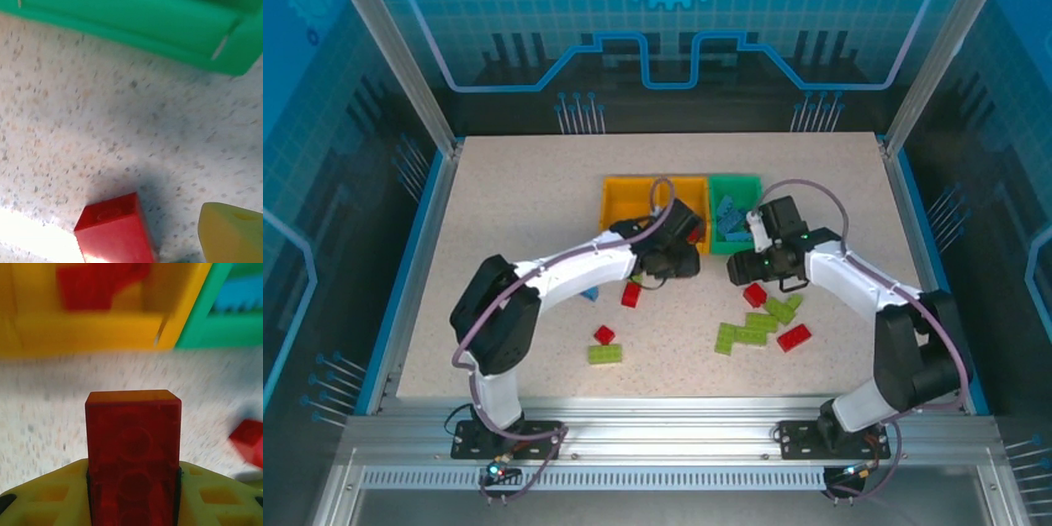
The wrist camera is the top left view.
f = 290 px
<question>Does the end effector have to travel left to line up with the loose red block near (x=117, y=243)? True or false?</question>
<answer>false</answer>
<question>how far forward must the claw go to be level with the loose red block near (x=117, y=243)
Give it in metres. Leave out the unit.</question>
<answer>0.021</answer>
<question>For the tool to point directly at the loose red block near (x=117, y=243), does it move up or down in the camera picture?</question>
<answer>down</answer>
